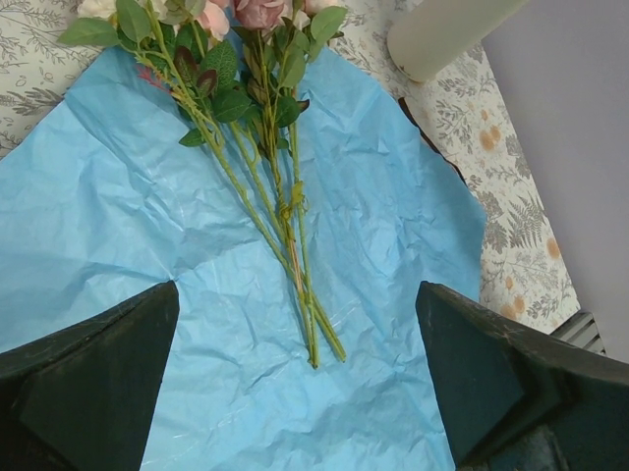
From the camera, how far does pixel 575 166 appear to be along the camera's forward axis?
2.537 ft

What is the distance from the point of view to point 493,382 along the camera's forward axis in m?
0.09

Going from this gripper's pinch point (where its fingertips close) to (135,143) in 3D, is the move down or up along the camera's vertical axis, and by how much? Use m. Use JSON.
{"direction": "up", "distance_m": 0.106}

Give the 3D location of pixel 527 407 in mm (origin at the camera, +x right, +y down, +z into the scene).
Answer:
(39, 32, 78)

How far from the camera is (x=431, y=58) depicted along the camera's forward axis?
2.048 feet

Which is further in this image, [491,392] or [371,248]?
[371,248]

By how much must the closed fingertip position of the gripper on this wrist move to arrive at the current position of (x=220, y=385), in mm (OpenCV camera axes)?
(-78, 114, 226)

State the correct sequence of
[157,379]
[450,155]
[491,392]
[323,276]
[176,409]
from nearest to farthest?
[491,392] < [157,379] < [176,409] < [323,276] < [450,155]

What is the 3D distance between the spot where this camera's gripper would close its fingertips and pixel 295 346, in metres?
0.30

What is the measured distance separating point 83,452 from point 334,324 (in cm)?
39.1

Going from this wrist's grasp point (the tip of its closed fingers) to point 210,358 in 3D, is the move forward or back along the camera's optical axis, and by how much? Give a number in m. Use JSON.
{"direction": "forward", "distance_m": 0.226}

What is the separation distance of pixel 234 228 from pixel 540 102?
2.191 ft

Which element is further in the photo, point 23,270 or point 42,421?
point 23,270

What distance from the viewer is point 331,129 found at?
53.4cm

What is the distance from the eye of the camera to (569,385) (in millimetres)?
66

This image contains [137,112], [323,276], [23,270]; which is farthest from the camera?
[323,276]

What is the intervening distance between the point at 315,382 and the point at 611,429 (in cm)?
40.0

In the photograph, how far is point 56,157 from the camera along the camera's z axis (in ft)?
1.04

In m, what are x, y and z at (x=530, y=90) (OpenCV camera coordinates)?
(0.406, -0.273, 0.802)

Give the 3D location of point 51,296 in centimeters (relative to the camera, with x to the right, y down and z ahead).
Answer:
(-19.5, 4.5, 30.6)

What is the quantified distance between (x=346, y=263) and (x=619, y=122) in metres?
0.56

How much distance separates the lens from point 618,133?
71.3 cm

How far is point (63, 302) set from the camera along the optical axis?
309mm

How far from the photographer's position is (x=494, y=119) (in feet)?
2.56

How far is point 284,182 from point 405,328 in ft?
0.74

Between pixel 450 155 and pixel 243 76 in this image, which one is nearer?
pixel 243 76

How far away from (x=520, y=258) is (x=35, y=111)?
70.0 centimetres
